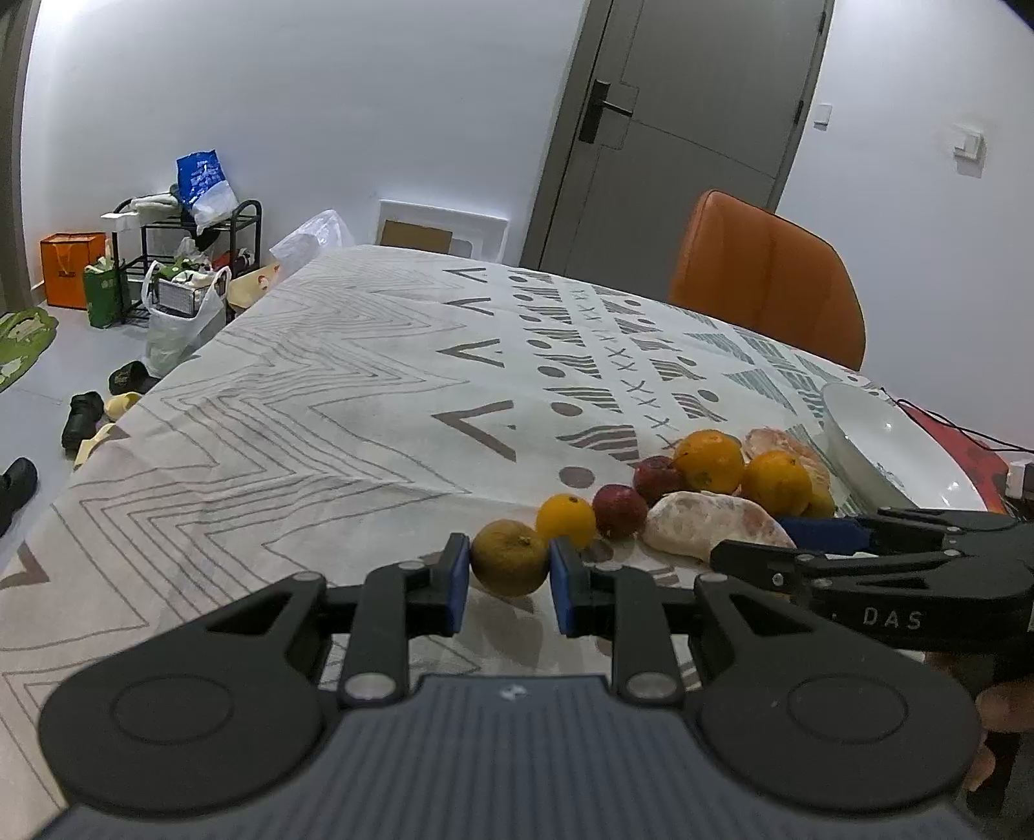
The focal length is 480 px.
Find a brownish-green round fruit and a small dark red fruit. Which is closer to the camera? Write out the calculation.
Brownish-green round fruit: pixel (508, 552), depth ≈ 13.7 cm
Small dark red fruit: pixel (619, 508), depth ≈ 20.3 cm
Compare the depths: 13.7 < 20.3
Closer to the camera: brownish-green round fruit
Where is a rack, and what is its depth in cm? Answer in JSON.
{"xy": [242, 220], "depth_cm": 143.2}
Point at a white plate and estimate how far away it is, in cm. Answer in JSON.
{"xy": [885, 453], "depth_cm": 35.4}
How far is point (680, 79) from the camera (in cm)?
125.2
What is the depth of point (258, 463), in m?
0.19
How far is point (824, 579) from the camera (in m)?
0.13
